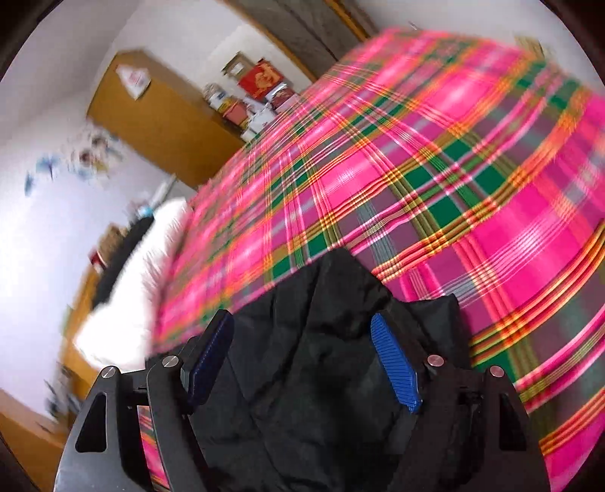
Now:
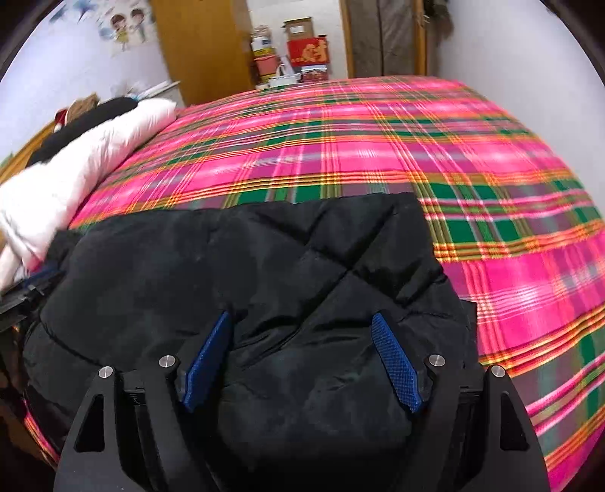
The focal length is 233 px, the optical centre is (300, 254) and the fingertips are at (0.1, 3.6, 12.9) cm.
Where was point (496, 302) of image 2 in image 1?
[496, 265]
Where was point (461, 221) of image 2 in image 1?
[443, 200]
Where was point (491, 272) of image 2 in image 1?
[483, 237]
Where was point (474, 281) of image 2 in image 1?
[469, 256]
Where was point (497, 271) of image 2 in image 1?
[490, 232]
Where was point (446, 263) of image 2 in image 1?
[438, 253]
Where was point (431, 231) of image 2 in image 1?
[418, 228]
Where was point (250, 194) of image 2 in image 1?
[279, 266]
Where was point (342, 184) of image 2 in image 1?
[337, 222]
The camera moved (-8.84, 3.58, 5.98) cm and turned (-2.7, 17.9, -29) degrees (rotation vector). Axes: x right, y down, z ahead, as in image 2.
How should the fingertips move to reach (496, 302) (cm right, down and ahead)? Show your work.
Match in image 1: (496, 265)
Lens distortion: too large to triangulate
Depth ≈ 17.0 cm
Right of the camera ≈ 19.8 cm
Down from the camera ≈ 4.9 cm
Offset = (right, down, depth) - fingertips = (19.8, 4.9, 17.0) - (0.1, 3.6, 12.9) = (19.7, 1.3, 4.1) cm
Between the fingers? no
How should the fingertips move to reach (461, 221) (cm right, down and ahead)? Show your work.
Match in image 1: (443, 200)
Lens distortion: too large to triangulate
Depth ≈ 23.8 cm
Right of the camera ≈ 20.1 cm
Down from the camera ≈ -4.0 cm
Offset = (right, down, depth) - fingertips = (20.1, -4.0, 23.8) - (0.1, 3.6, 12.9) = (20.0, -7.6, 10.9) cm
Between the fingers? no
